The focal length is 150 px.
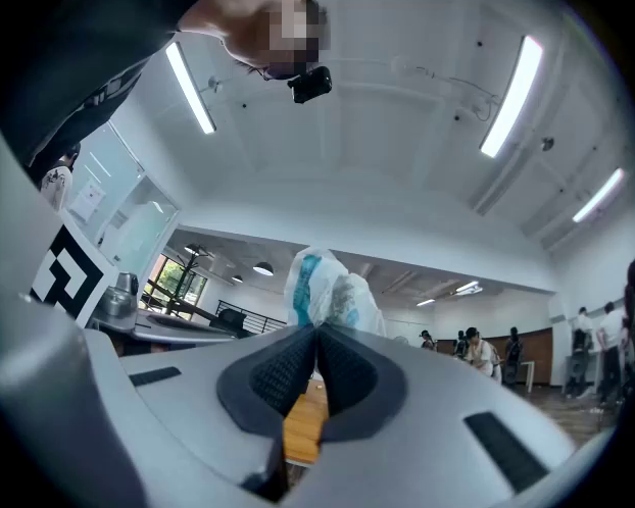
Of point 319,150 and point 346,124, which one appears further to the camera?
point 319,150

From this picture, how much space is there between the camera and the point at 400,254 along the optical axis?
174.2cm

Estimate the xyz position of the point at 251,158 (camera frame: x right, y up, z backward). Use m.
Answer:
(-1.250, 1.811, -2.503)

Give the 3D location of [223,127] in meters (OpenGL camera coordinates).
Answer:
(-1.627, 2.186, -1.930)

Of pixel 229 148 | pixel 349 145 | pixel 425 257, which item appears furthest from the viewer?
pixel 229 148

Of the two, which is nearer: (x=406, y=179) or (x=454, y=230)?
(x=454, y=230)

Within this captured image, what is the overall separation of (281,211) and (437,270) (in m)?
2.256

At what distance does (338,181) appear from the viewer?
2394mm

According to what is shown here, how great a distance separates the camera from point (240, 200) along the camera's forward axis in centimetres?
238.5

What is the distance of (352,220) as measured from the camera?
2.015 m

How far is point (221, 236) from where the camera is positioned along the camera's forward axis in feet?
7.321

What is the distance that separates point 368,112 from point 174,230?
141.55 inches

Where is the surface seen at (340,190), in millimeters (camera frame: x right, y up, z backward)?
(362, 1002, -2294)

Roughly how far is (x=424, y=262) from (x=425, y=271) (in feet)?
0.489

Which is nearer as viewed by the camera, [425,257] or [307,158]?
[425,257]

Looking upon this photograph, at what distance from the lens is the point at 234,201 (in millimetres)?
2390

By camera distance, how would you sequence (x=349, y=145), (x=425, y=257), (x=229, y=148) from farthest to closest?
1. (x=229, y=148)
2. (x=349, y=145)
3. (x=425, y=257)

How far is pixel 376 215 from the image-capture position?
202.9 centimetres

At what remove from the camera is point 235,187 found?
100.94 inches

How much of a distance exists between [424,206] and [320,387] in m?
2.647

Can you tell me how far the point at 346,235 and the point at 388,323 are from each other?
5.693 metres

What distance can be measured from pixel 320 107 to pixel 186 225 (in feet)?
9.524

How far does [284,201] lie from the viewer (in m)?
2.270
